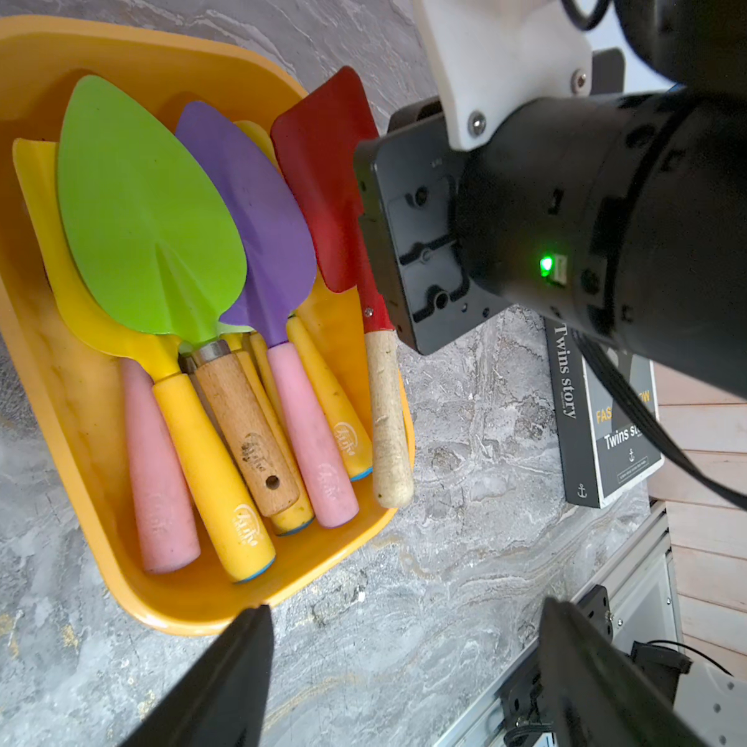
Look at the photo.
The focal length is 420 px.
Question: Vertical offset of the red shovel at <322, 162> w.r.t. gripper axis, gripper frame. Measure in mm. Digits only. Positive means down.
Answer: -85

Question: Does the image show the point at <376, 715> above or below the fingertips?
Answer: below

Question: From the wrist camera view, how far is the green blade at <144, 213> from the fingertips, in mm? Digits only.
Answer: 178

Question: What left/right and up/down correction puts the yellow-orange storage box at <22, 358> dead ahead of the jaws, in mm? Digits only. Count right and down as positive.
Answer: -136, -29

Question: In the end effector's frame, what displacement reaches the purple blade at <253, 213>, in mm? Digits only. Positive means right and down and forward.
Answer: -74, -65, +153

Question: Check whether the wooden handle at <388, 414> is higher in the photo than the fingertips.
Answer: yes

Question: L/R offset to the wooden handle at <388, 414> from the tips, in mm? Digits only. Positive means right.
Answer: -9

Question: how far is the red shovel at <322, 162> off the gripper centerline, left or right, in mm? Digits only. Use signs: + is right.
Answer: -39

